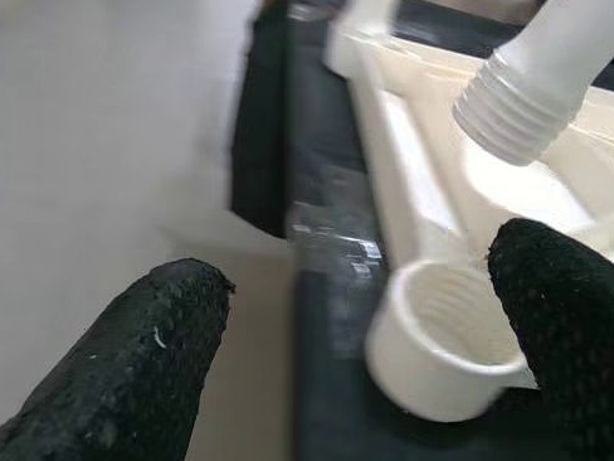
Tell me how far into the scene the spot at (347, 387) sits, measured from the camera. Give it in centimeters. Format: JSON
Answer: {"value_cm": 22}
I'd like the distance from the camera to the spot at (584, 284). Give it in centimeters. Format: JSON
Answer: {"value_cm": 7}
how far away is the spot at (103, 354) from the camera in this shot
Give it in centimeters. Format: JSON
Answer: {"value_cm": 7}
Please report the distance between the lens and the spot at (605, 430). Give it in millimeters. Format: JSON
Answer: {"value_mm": 64}
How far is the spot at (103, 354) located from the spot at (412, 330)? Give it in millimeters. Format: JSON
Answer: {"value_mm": 146}
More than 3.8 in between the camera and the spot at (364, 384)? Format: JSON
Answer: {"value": true}
